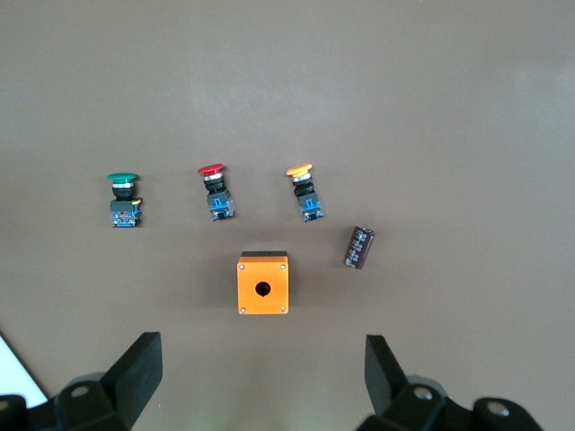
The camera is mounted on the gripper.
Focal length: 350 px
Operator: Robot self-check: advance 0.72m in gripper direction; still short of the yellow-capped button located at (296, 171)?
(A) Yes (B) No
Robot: (B) No
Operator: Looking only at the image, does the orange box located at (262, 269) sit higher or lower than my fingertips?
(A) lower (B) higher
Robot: (B) higher
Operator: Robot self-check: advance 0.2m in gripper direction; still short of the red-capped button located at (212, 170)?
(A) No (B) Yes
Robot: (B) Yes
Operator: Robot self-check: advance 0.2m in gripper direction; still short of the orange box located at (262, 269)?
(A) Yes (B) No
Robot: (A) Yes
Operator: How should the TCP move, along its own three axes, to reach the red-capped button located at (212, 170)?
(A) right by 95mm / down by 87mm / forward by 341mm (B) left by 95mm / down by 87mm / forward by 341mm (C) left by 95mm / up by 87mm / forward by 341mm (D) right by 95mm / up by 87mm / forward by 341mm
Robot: (C) left by 95mm / up by 87mm / forward by 341mm
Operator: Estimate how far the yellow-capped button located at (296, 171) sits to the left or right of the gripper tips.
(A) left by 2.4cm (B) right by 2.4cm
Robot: (B) right by 2.4cm
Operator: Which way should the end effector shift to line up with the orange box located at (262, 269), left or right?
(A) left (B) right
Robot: (A) left
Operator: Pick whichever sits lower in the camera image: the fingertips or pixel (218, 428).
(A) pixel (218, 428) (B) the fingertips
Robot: (A) pixel (218, 428)
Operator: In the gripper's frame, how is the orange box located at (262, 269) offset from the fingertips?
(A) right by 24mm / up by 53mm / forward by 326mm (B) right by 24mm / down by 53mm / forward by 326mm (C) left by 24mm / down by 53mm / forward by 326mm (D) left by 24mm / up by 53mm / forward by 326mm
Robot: (C) left by 24mm / down by 53mm / forward by 326mm
